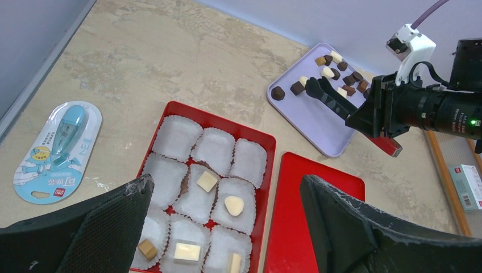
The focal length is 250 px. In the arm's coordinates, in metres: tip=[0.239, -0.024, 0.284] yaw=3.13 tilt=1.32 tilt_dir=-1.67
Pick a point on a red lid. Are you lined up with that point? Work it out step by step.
Red lid: at (290, 254)
Going straight down, the gripper lands at: (184, 229)
Error right in the picture: about 0.186 m
Error up in the picture: about -0.031 m
Picture right, in the arm's axes = (cos(yaw), sin(yaw)) = (cos(3.13), sin(3.13)) = (-1.000, 0.012)
Picture up, in the arm's axes = (-sin(yaw), cos(yaw)) = (-0.012, -1.000)
Move = error right * picture right + error up * picture up = 0.186 * (-1.000, 0.012) + (-0.031) * (-0.012, -1.000) = (-0.186, 0.033) m
New position = tip + move = (0.239, -0.024) + (-0.186, 0.033) = (0.053, 0.009) m
Distance to move = sqrt((-0.186)^2 + 0.033^2) = 0.189 m
Lined up (within 0.02 m)? 0.189 >= 0.02, so no
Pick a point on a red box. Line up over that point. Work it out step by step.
Red box: at (208, 119)
Going straight down, the gripper lands at: (184, 229)
Error right in the picture: about 0.021 m
Error up in the picture: about 0.184 m
Picture right, in the arm's axes = (cos(yaw), sin(yaw)) = (cos(3.13), sin(3.13)) = (-1.000, 0.012)
Picture up, in the arm's axes = (-sin(yaw), cos(yaw)) = (-0.012, -1.000)
Move = error right * picture right + error up * picture up = 0.021 * (-1.000, 0.012) + 0.184 * (-0.012, -1.000) = (-0.023, -0.184) m
New position = tip + move = (0.239, -0.024) + (-0.023, -0.184) = (0.216, -0.208) m
Distance to move = sqrt((-0.023)^2 + (-0.184)^2) = 0.185 m
Lined up before moving (within 0.02 m)? 0.185 >= 0.02, so no
